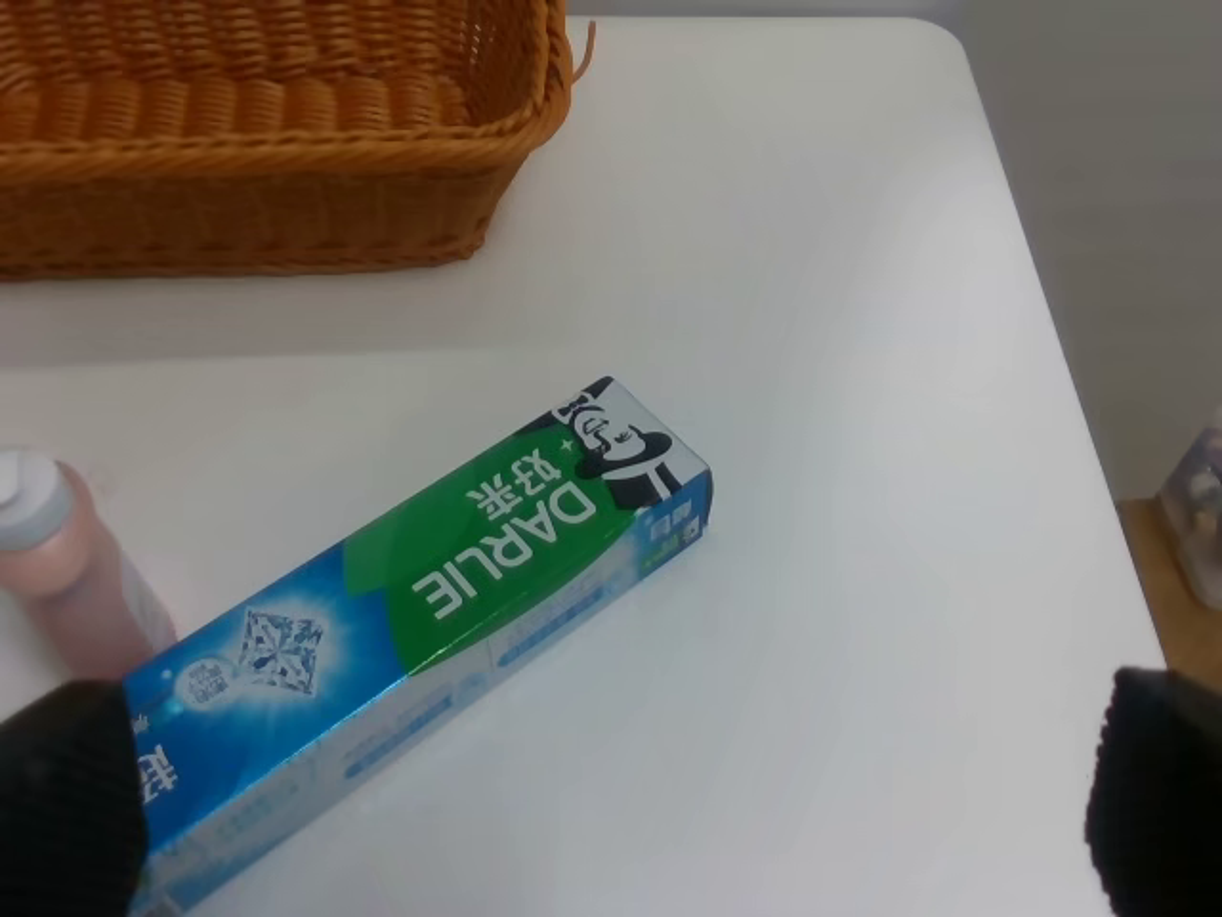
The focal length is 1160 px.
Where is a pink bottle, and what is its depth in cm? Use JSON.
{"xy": [67, 554], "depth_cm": 33.4}
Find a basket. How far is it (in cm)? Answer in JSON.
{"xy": [251, 201], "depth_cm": 47.5}
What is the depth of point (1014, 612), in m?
0.450
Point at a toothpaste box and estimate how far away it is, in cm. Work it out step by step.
Location: (422, 612)
Edge pixels: (320, 555), (439, 717)
Size in pixels = √((439 − 320)² + (717 − 555)²) = 201 px
Actual size ≈ 6.8 cm
Distance from the camera = focal length × actual size ÷ size in pixels = 1160 × 6.8 ÷ 201 = 39.2 cm
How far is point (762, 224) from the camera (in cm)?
57.6
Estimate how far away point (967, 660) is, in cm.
43.6
